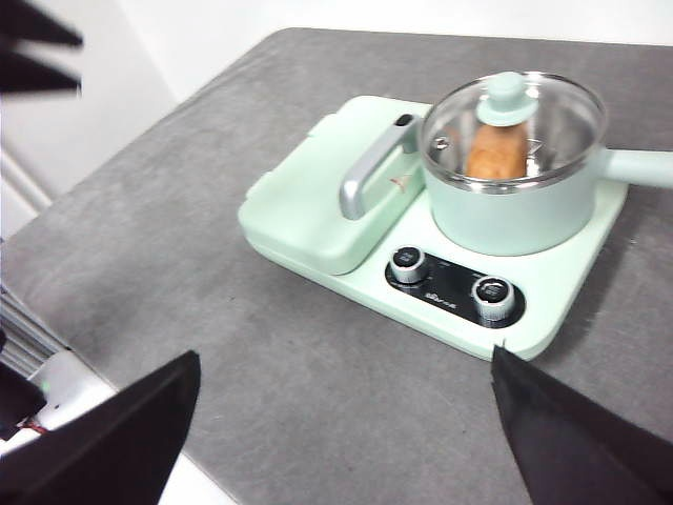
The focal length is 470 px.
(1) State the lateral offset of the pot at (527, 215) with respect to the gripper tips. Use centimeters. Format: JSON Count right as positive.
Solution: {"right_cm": 15.1}
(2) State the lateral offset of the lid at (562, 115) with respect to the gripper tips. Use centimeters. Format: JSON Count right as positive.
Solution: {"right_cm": 19.4}
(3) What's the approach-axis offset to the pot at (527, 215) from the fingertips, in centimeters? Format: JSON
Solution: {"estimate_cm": 27.4}
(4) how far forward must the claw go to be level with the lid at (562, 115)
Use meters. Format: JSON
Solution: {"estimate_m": 0.338}
